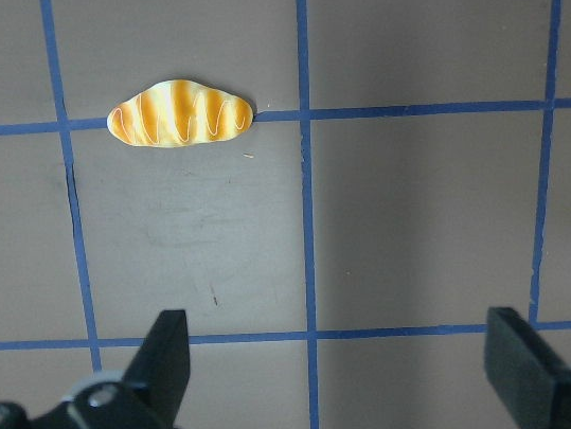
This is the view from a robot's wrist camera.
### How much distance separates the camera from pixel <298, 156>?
494 millimeters

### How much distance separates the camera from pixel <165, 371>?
123 millimeters

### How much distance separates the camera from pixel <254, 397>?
566 millimeters

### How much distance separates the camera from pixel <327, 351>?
548 millimeters

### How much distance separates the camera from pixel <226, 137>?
471 millimeters

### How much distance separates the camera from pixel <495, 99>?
472 millimeters

